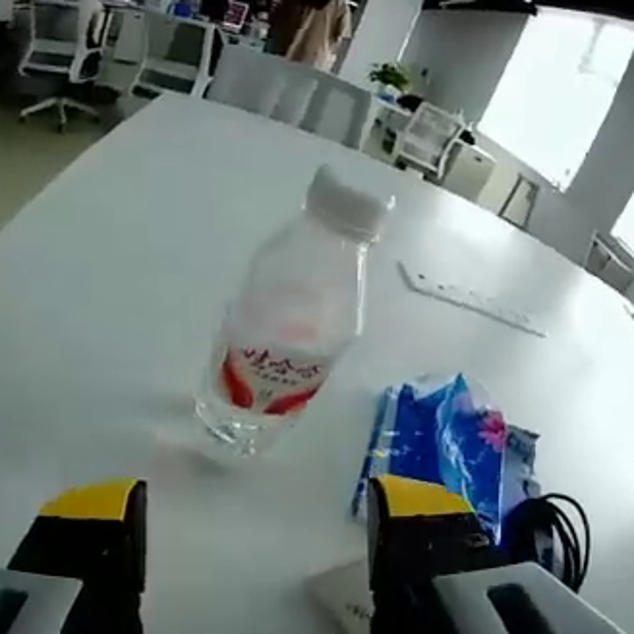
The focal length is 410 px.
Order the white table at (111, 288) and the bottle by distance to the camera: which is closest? bottle
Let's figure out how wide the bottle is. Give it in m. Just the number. 0.051
